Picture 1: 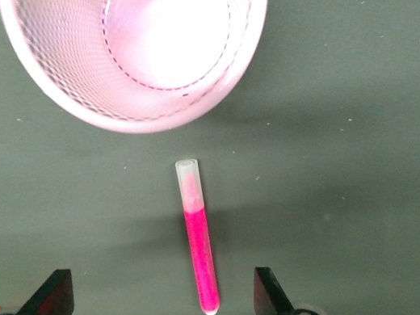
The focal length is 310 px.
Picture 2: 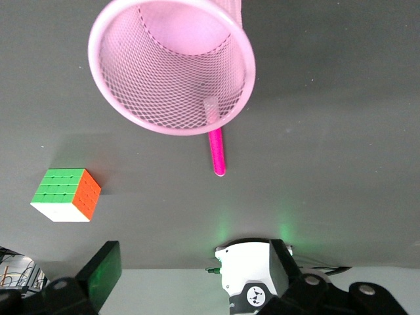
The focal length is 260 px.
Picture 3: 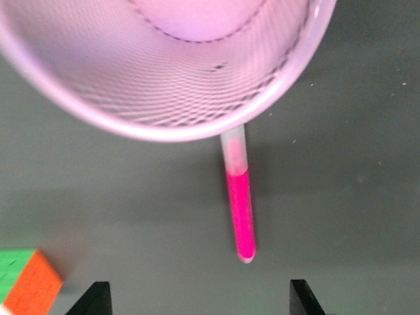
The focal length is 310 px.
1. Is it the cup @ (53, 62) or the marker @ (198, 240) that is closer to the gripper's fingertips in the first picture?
marker
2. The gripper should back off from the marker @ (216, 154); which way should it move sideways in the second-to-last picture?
left
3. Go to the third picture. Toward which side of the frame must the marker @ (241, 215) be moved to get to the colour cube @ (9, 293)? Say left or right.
left
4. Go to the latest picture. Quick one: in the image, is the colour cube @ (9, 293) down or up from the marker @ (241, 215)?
down
